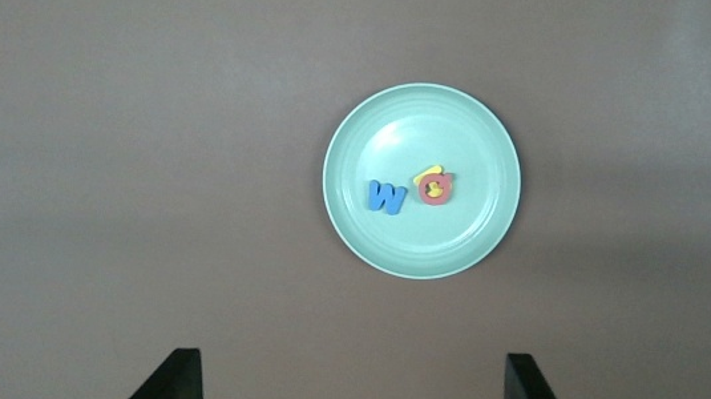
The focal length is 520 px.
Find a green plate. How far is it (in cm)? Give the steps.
Position in the image: (413, 128)
Edge pixels: (323, 181), (520, 181)
Apparent span = 520 - 323 = 197 px
Actual span ~ 20.0 cm
Depth = focal length * actual span / apparent span = 520 * 20.0 / 197 = 52.8 cm
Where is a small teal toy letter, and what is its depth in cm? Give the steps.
Position in the image: (387, 194)
Edge pixels: (369, 194), (402, 202)
Apparent span = sqrt((402 - 369)**2 + (202 - 194)**2) = 34 px
Actual span ~ 3.5 cm
Depth = focal length * actual span / apparent span = 520 * 3.5 / 34 = 53.5 cm
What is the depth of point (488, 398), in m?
0.57
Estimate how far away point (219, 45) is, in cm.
55.4
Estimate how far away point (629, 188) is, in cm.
52.7
